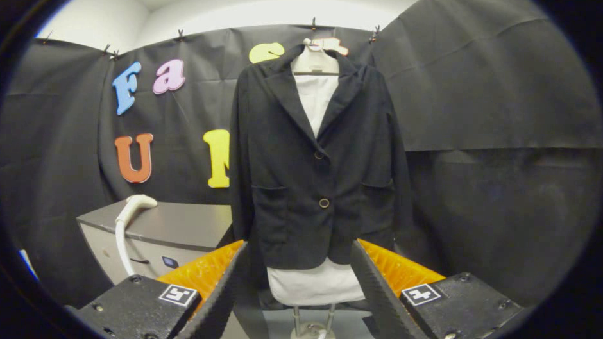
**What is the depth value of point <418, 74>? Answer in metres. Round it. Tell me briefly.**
Roughly 0.64 m from the viewpoint.

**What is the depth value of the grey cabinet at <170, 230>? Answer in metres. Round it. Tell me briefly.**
Roughly 0.43 m from the viewpoint.

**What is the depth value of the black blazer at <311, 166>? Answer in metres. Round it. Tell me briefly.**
Roughly 0.47 m from the viewpoint.

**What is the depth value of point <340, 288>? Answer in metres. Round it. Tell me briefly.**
Roughly 0.48 m from the viewpoint.

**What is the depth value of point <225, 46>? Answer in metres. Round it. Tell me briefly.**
Roughly 0.84 m from the viewpoint.

